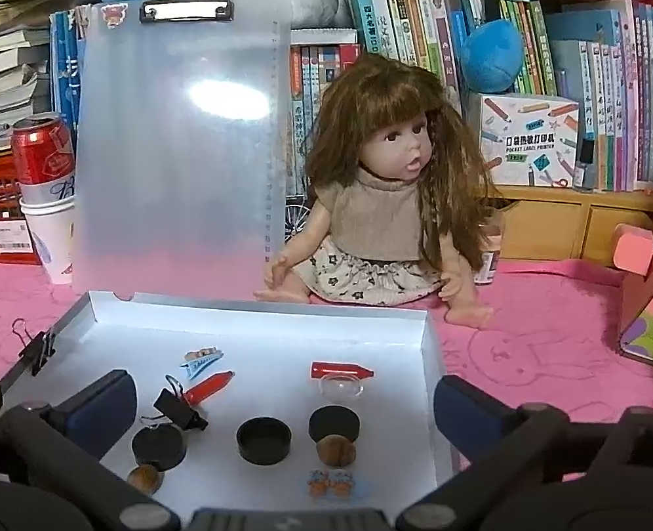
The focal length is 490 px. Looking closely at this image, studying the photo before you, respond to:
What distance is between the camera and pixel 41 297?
0.46 m

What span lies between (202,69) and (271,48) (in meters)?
0.07

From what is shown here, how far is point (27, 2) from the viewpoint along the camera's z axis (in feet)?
1.37

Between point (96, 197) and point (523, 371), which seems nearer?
point (523, 371)

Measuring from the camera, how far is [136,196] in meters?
0.47

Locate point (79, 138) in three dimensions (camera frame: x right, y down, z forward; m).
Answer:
(-0.257, -0.134, 0.453)

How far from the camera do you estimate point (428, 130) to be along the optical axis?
427 millimetres

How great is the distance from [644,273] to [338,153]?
0.984 ft

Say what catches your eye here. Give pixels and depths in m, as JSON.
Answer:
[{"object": "hair clip", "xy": [200, 358], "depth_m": 0.369}, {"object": "red cap", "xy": [338, 369], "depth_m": 0.356}, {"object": "shallow white tray", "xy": [256, 317], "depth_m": 0.397}, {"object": "black binder clip", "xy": [181, 409], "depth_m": 0.297}]

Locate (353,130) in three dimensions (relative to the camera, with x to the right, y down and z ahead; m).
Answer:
(0.023, -0.111, 0.392)

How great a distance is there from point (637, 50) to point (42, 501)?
63.8 centimetres

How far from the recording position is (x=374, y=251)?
1.510 ft

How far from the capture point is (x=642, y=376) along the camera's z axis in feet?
1.14

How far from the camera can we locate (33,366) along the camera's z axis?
12.63 inches

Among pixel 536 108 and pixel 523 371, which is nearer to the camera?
pixel 523 371

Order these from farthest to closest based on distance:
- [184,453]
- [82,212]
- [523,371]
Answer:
[82,212], [523,371], [184,453]

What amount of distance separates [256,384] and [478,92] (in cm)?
36.8

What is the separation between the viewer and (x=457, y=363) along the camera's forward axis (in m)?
0.38
